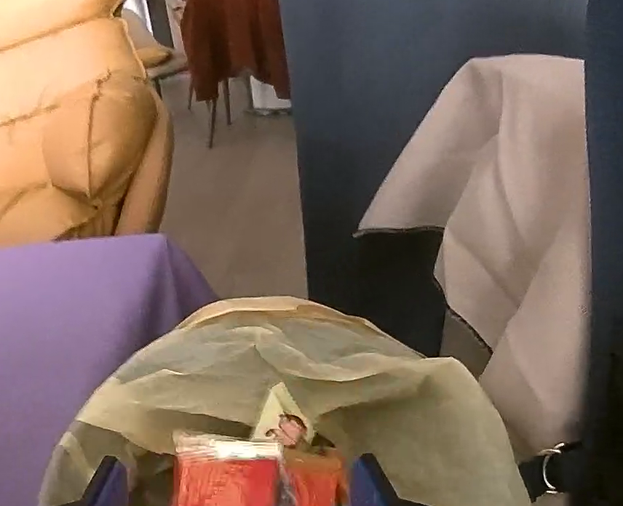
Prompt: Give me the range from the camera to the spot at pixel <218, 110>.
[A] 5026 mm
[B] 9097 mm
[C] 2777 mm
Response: C

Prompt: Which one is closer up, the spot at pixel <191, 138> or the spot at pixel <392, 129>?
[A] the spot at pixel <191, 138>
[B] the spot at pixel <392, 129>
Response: B

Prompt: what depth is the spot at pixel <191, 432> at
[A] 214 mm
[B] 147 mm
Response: A

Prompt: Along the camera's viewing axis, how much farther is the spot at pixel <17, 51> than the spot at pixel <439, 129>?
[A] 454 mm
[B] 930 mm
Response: A

